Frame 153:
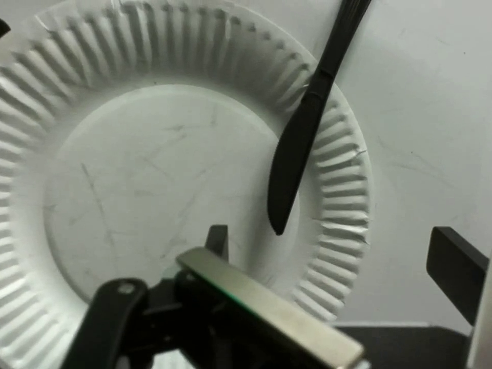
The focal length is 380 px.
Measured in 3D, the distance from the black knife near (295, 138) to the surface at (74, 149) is 11.6 cm.
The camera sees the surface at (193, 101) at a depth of 21.0 cm.
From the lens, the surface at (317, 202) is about 22.5 cm away.
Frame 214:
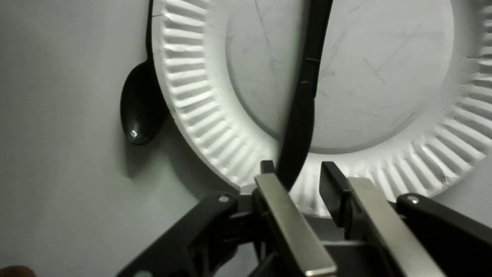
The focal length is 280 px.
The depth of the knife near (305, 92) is 18.3 cm.
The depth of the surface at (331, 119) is 19.2 cm.
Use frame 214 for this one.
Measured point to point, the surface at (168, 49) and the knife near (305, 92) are 9.2 cm apart.
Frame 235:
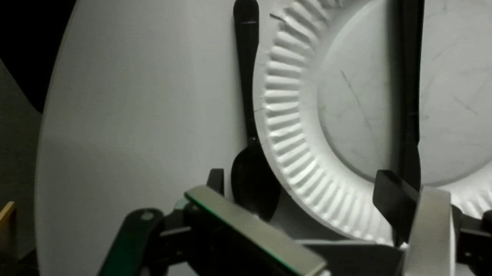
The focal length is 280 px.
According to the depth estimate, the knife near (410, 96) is 18.8 cm from the camera.
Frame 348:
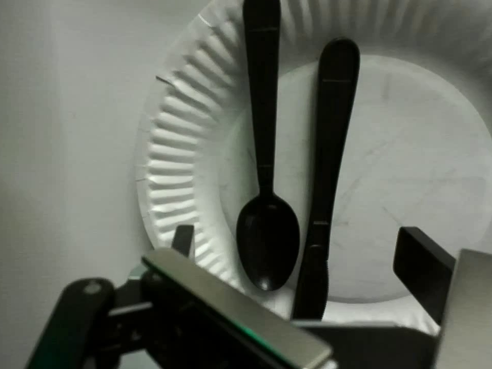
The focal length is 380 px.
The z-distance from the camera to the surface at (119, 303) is 10.5 cm.
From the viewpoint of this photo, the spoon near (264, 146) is 20.3 cm away.
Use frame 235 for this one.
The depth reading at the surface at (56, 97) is 20.9 cm.
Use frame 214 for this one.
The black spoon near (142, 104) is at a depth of 19.2 cm.
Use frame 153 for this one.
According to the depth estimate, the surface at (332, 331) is 8.0 cm from the camera.
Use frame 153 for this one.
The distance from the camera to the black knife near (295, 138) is 20.5 cm.
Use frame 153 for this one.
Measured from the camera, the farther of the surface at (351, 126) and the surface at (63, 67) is the surface at (351, 126).
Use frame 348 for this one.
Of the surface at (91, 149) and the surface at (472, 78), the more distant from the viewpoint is the surface at (91, 149).
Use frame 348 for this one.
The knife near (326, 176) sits 20.7 cm from the camera.
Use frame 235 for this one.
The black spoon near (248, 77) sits 19.4 cm from the camera.
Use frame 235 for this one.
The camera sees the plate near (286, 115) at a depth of 19.0 cm.
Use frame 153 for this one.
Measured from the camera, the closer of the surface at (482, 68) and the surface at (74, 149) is the surface at (74, 149).
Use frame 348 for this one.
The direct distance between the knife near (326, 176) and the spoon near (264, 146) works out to 3.7 cm.
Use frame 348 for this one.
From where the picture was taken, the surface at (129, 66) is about 20.7 cm away.
